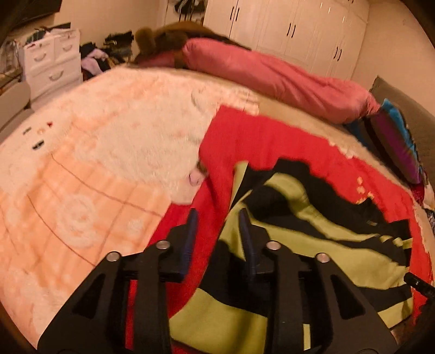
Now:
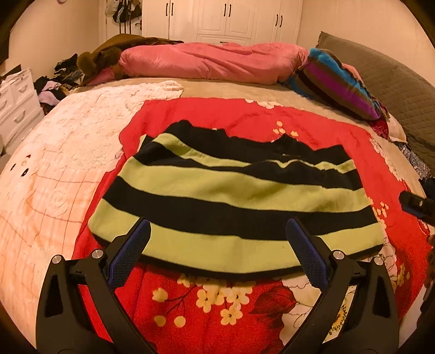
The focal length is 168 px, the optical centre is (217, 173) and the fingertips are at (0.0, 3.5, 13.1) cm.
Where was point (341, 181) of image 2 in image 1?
[403, 258]
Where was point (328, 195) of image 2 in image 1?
[398, 271]
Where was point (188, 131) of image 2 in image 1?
[308, 179]
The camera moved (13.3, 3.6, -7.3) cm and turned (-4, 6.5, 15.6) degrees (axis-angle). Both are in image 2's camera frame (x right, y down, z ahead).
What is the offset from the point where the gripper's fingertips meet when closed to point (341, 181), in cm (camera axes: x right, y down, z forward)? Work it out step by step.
In image 1: (403, 258)
Lens distortion: too large to triangulate
Depth ~ 23.6 cm
Right of the camera ~ 21.9 cm
Down from the camera ~ 1.5 cm
From the fingertips = (right, down, depth) - fingertips = (21.9, 1.5, 23.6) - (0.0, 3.5, 13.1) = (21.9, -2.0, 10.5) cm
Between the fingers? no
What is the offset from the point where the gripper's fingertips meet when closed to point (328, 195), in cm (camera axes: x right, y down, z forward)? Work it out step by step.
In image 1: (398, 271)
Lens distortion: too large to triangulate
Depth ~ 21.3 cm
Right of the camera ~ 16.8 cm
Down from the camera ~ 3.3 cm
From the fingertips = (right, down, depth) - fingertips = (16.8, 3.3, 21.3) - (0.0, 3.5, 13.1) = (16.8, -0.2, 8.2) cm
Between the fingers? no
